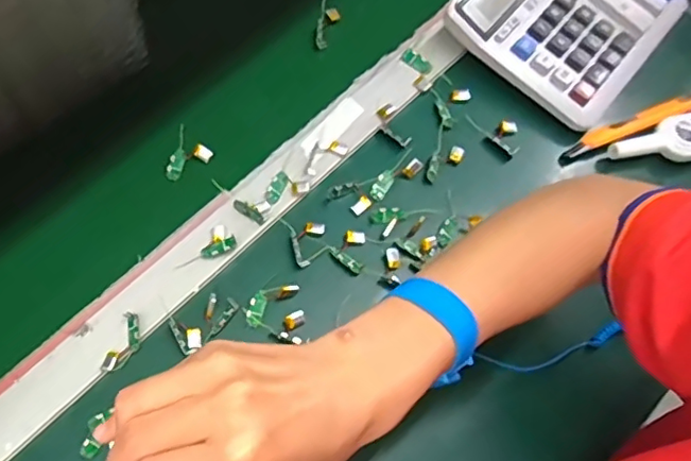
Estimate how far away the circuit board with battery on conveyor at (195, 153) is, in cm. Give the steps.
Edge pixels: (202, 143), (168, 180)
True size: about 4.2 cm
Size in the image = sqrt((202 - 168)^2 + (180 - 143)^2) = 50 px
Focal length: about 600 px
Depth = focal length * true size / size in the image = 600 * 4.2 / 50 = 50.4 cm
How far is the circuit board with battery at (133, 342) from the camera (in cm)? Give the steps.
Edge pixels: (135, 313), (108, 372)
True size: about 4.8 cm
Size in the image = sqrt((135 - 108)^2 + (372 - 313)^2) = 65 px
Depth = focal length * true size / size in the image = 600 * 4.8 / 65 = 44.3 cm
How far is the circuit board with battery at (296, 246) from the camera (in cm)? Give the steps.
Edge pixels: (285, 223), (320, 254)
True size: about 3.6 cm
Size in the image = sqrt((320 - 285)^2 + (254 - 223)^2) = 47 px
Depth = focal length * true size / size in the image = 600 * 3.6 / 47 = 46.0 cm
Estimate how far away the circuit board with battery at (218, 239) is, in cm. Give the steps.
Edge pixels: (203, 248), (235, 248)
True size: about 2.5 cm
Size in the image = 235 - 203 = 32 px
Depth = focal length * true size / size in the image = 600 * 2.5 / 32 = 46.9 cm
